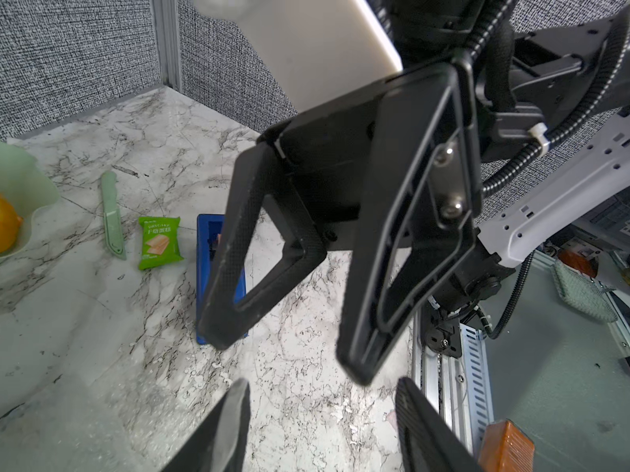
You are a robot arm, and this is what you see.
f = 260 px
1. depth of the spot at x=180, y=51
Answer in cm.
It's about 64.8 centimeters away.
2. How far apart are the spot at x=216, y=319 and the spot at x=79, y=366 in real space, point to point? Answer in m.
Around 0.286 meters.
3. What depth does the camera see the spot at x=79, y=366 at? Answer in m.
0.272 meters from the camera.
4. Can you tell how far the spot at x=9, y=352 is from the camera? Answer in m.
0.262 meters from the camera.
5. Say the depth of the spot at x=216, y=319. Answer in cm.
Estimated at 9.8 centimeters.
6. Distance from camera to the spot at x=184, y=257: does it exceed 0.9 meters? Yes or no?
No.
